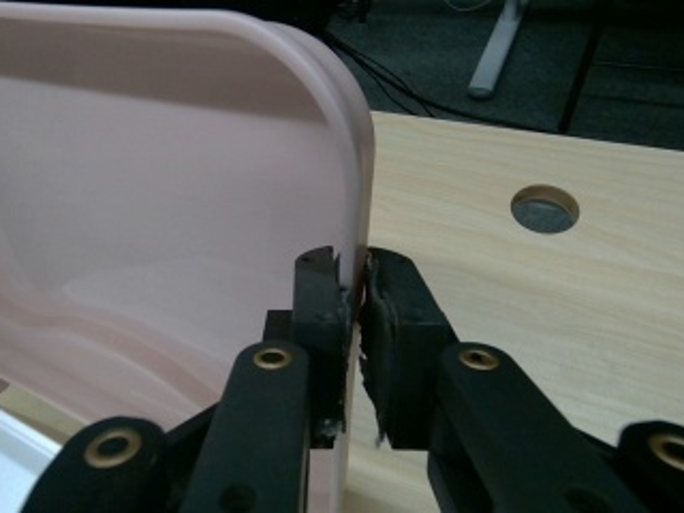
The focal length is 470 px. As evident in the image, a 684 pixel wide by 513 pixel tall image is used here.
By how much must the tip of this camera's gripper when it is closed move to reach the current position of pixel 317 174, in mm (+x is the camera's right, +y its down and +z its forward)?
(-7, -30, 7)

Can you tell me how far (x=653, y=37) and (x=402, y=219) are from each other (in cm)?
141.9

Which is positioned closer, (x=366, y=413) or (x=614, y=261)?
(x=366, y=413)

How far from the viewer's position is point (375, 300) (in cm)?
8.8

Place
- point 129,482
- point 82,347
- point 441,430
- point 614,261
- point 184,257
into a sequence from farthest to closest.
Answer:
1. point 614,261
2. point 82,347
3. point 184,257
4. point 441,430
5. point 129,482

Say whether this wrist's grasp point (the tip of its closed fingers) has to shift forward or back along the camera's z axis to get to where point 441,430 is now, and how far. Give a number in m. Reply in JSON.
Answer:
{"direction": "back", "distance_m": 0.040}

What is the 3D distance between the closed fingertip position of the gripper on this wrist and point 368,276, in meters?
0.017

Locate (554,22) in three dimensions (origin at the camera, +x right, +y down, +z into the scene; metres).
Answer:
(0.658, -0.728, 1.487)

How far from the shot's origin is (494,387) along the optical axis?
0.064 metres

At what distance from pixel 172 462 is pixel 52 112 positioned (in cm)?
16.0

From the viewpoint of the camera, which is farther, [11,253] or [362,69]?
[362,69]

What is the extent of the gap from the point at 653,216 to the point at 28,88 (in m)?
0.394

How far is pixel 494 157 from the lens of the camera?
406 mm

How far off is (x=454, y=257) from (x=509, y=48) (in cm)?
129.7

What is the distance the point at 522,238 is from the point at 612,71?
1239mm

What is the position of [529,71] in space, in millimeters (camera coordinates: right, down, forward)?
(538, -536, 1381)

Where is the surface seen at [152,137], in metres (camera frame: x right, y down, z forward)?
(-0.064, -0.040, 0.152)

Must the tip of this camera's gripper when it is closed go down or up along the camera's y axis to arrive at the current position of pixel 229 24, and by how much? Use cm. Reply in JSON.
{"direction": "up", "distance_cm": 5.1}

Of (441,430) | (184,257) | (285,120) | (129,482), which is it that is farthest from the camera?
(184,257)

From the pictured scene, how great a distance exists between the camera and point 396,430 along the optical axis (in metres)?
0.079

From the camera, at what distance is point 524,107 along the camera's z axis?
1.306m

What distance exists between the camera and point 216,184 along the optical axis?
14.6 cm

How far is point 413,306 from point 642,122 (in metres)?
1.388

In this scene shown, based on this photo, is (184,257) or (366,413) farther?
(366,413)

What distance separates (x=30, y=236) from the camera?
0.196 meters

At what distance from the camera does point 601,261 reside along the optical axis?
0.339 m

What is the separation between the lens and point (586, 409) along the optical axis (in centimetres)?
28.7
